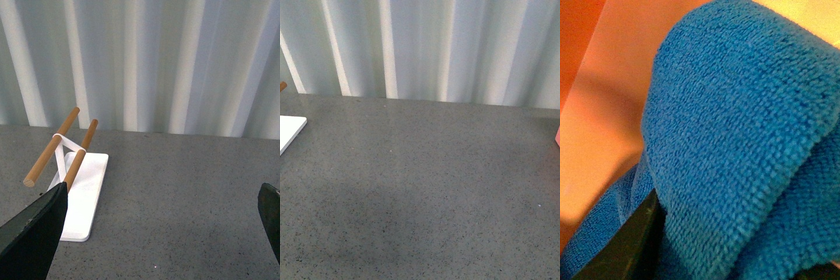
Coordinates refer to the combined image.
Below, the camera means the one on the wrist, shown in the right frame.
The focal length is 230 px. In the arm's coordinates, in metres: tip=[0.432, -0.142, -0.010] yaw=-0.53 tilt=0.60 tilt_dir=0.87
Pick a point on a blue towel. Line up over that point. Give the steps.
Blue towel: at (739, 133)
Spot straight below the gripper: (693, 194)
Offset right in the image: about 0.004 m
Offset up in the image: about 0.022 m
Image right, in the arm's axes = (cos(yaw), sin(yaw)) = (cos(-0.53), sin(-0.53)) = (0.863, -0.506)
Image up, in the arm's axes = (-sin(yaw), cos(yaw)) = (0.506, 0.863)
Move = offset right * image right + offset up * image up = 0.004 * (0.863, -0.506) + 0.022 * (0.506, 0.863) = (0.015, 0.017) m
New position = tip + move = (0.432, -0.142) + (0.015, 0.017) = (0.447, -0.125) m
Length of the move = sqrt(0.015^2 + 0.017^2) = 0.023 m
Lined up before moving (within 0.02 m)? 0.023 >= 0.02, so no
